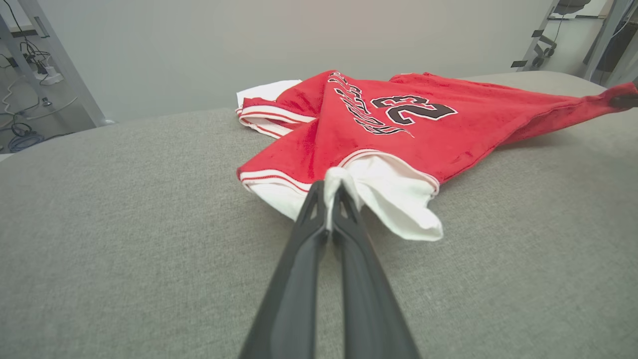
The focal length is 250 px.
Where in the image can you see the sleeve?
(393, 199)

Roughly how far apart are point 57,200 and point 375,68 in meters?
0.652

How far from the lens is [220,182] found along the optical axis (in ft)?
0.754

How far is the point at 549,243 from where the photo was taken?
19.1 cm

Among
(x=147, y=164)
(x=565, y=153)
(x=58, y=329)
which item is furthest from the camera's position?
(x=565, y=153)

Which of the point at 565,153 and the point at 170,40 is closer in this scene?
the point at 565,153

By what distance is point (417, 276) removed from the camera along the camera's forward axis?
0.171m

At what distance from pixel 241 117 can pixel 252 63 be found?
1.017 feet

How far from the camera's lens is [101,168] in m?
0.249

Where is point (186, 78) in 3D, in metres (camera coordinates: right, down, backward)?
(-0.296, -0.205, -0.533)

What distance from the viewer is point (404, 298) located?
161 millimetres

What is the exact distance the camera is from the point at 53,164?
10.18 inches

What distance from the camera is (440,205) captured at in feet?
0.700

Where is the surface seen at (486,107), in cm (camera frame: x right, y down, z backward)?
(21.4, -8.1, -30.7)

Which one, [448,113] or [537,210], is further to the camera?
[448,113]

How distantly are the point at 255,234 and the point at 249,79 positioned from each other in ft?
1.569

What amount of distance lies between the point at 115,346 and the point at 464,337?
0.701 feet

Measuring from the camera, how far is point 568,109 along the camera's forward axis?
26.4 centimetres
